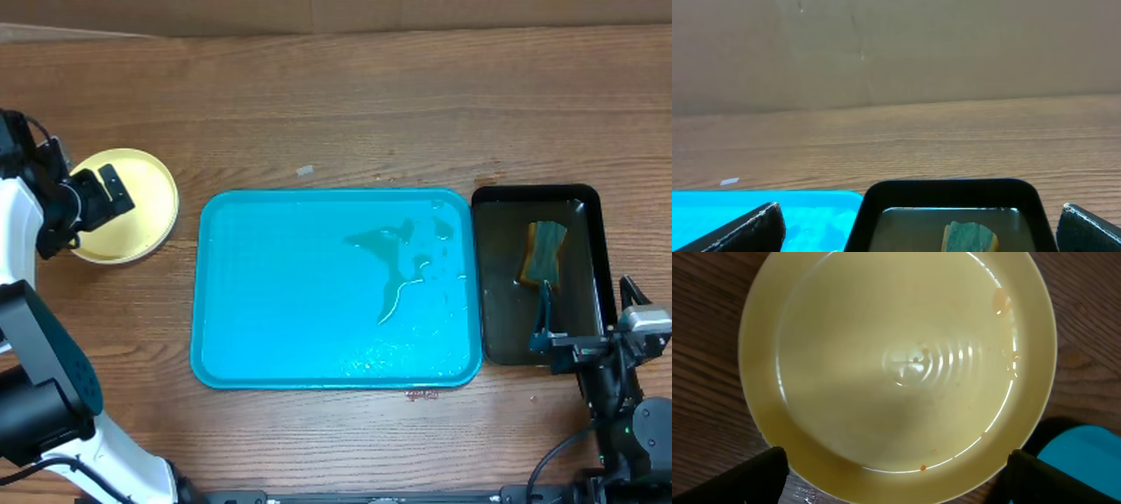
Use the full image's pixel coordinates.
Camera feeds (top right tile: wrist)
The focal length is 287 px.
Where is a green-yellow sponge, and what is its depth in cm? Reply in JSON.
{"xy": [970, 247], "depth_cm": 26.2}
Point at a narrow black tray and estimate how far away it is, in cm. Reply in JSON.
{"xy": [947, 189], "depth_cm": 33.6}
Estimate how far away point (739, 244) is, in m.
0.073
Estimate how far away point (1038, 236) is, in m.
0.281
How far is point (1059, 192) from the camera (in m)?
0.356
